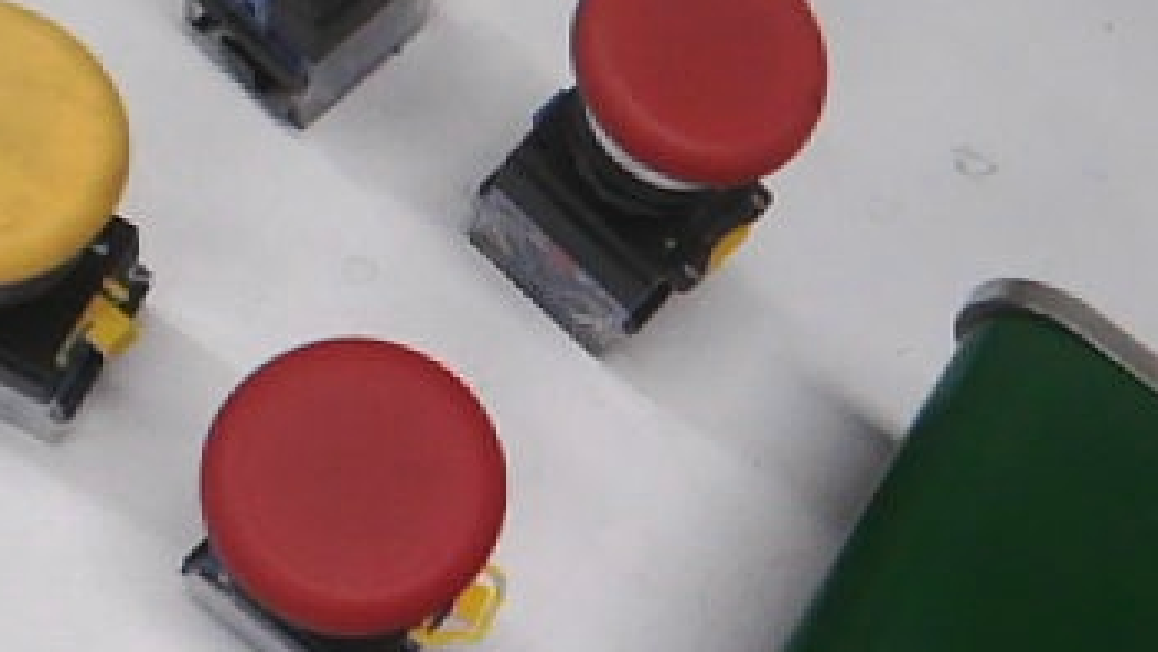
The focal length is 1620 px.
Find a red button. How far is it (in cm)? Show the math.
Pixel: (352, 458)
Endpoints: (203, 486), (504, 486)
Apparent size = 504 - 203 = 301 px
Physical size ≈ 3.7 cm
Distance from the camera = focal length * physical size / apparent size = 1620 * 3.7 / 301 = 19.9 cm
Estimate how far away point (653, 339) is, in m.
0.30
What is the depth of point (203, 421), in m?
0.27
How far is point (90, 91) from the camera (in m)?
0.20
